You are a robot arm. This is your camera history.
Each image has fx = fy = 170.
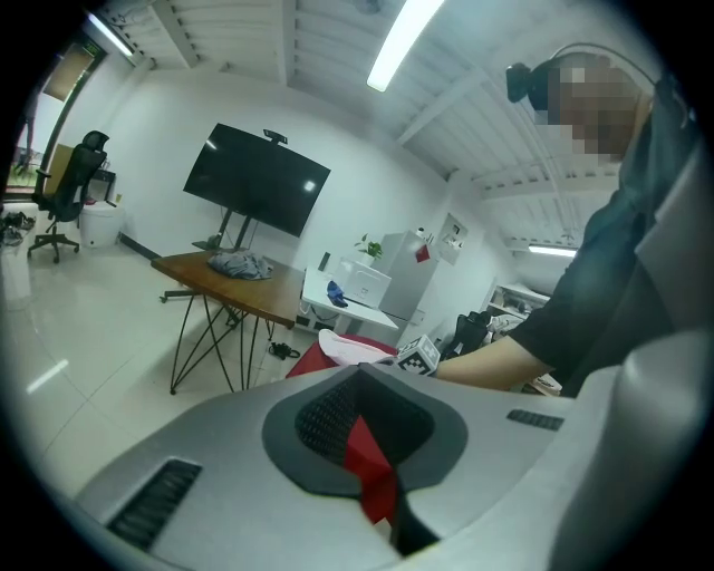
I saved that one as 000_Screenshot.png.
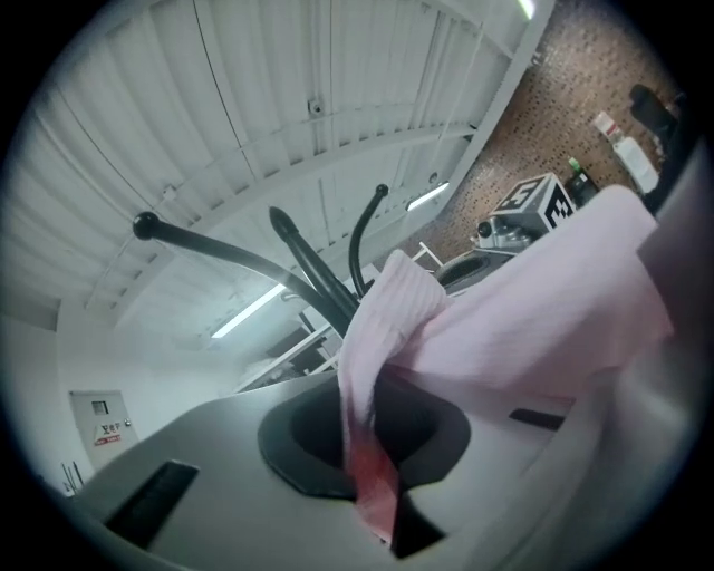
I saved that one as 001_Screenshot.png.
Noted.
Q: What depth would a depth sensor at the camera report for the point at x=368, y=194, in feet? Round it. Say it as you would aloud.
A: Seven feet
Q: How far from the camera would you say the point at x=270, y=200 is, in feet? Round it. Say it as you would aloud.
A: Four feet
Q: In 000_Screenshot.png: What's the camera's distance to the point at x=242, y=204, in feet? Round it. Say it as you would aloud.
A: Four feet
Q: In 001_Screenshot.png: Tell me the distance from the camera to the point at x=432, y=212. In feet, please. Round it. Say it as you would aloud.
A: Fourteen feet
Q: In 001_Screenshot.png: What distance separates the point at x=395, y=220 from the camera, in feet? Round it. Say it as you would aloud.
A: Ten feet
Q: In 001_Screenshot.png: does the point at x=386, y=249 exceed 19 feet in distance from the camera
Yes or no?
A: No
